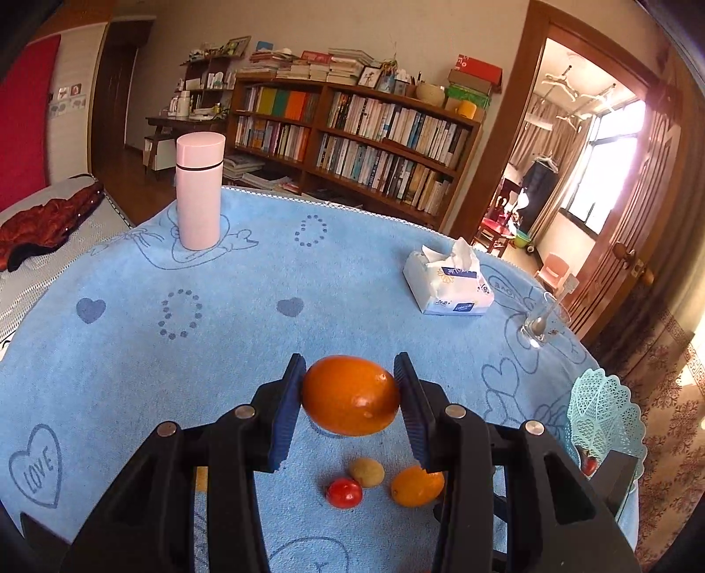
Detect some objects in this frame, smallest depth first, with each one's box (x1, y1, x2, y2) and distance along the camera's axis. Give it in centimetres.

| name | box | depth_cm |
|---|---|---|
| red cherry tomato | [326, 478, 363, 509] | 15.5 |
| brown round fruit | [348, 458, 385, 488] | 17.5 |
| pink thermos bottle | [176, 132, 226, 250] | 25.2 |
| tissue box | [403, 247, 494, 316] | 34.8 |
| clear drinking glass | [520, 292, 571, 348] | 35.3 |
| book | [446, 128, 469, 169] | 106.4 |
| book | [284, 91, 306, 120] | 137.8 |
| book | [271, 89, 290, 117] | 138.8 |
| wooden bookshelf | [226, 75, 480, 229] | 149.1 |
| pink plastic chair | [534, 253, 569, 292] | 234.3 |

